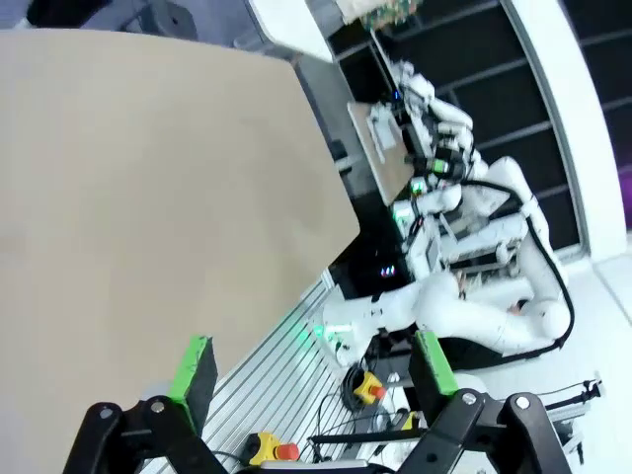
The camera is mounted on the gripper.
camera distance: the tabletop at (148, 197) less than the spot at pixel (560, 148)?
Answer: Yep
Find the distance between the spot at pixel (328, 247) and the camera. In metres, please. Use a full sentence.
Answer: The camera is separated from the spot at pixel (328, 247) by 0.920 metres.
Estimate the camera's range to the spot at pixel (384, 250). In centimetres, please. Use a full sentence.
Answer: Relative to the camera, the spot at pixel (384, 250) sits at a depth of 203.8 centimetres.
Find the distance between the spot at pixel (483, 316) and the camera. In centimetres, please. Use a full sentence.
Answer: Looking through the camera, the spot at pixel (483, 316) is about 82.7 centimetres away.
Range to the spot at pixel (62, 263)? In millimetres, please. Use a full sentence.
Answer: In this image, the depth of the spot at pixel (62, 263) is roughly 340 millimetres.
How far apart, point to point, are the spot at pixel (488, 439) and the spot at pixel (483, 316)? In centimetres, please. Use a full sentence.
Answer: The distance of the spot at pixel (488, 439) from the spot at pixel (483, 316) is about 82.8 centimetres.
